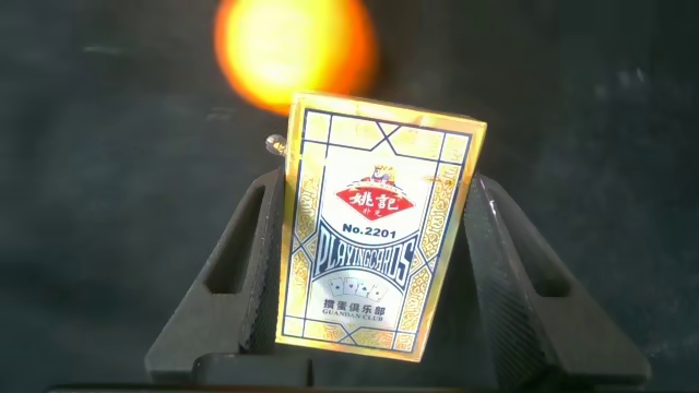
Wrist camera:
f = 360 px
Input: How far off is the box near (x=377, y=241) from point (x=440, y=158) (cm)?
Output: 3.8 centimetres
Input: How far off is point (x=509, y=86) from point (x=441, y=353) (cm)?
Output: 17.0 centimetres
Input: How far off is point (x=27, y=236) from point (x=446, y=319) (cm)?
Output: 32.8 centimetres
Input: How far off is point (x=141, y=155) from point (x=67, y=180) (cm)?
Output: 7.0 centimetres
Input: From the camera's point of view, is the box near (x=377, y=241) or point (x=141, y=155) farther away?
Output: point (x=141, y=155)
